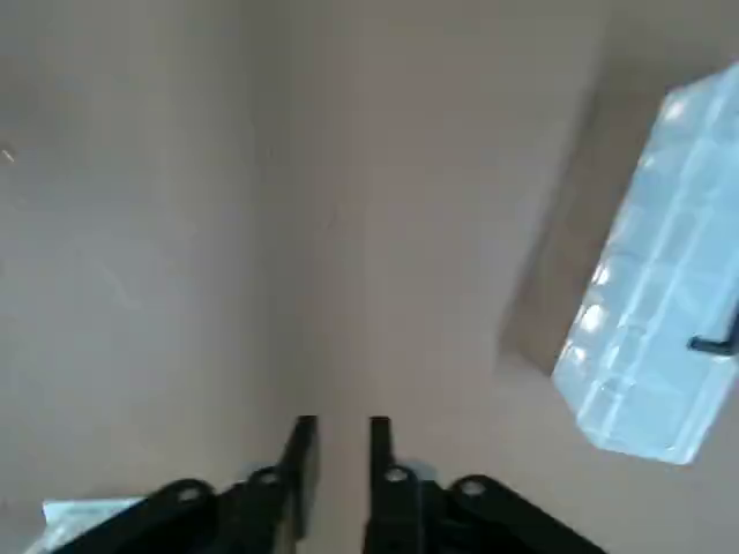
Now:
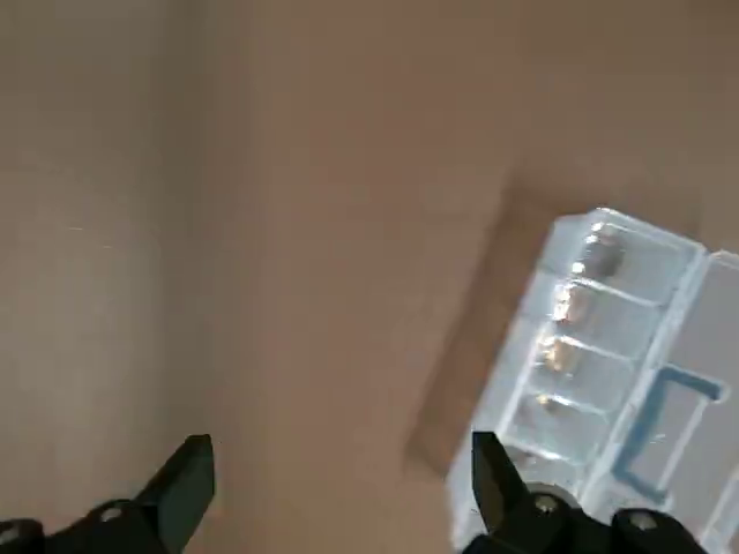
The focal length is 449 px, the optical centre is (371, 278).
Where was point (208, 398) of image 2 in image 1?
[298, 310]
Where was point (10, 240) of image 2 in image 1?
[78, 154]
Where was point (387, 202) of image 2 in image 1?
[484, 81]
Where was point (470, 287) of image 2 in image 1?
[574, 172]
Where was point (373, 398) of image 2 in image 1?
[471, 299]
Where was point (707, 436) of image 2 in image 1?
out of view
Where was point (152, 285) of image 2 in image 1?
[233, 193]
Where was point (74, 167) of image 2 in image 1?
[138, 66]
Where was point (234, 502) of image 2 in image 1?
[331, 415]
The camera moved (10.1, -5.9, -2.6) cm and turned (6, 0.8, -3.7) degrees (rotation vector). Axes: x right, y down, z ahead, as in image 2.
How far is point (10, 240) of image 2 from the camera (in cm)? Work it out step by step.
Match in image 1: (78, 154)
Lens distortion: small
Corrected for the turn = (78, 154) rotated by (-6, -0.8, 3.7) degrees = (84, 184)
Parallax in x = 84 - 10 = 74 px
Pixels from centre = 84 - 371 = -287 px
Depth = (focal length * move right - pixels from centre * move ahead) / parallax = (449 * 10.1 - (-287) * (-2.6)) / 74 = (4534.9 - 746.2) / 74 = 3788.7 / 74 = 51.2 cm
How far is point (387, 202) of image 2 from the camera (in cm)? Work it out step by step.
Match in image 1: (484, 81)
Lens distortion: small
Corrected for the turn = (484, 81) rotated by (-6, -0.8, 3.7) degrees = (484, 142)
Parallax in x = 484 - 387 = 97 px
Pixels from centre = 484 - 371 = 113 px
Depth = (focal length * move right - pixels from centre * move ahead) / parallax = (449 * 10.1 - 113 * (-2.6)) / 97 = (4534.9 - (-293.8)) / 97 = 4828.7 / 97 = 49.8 cm
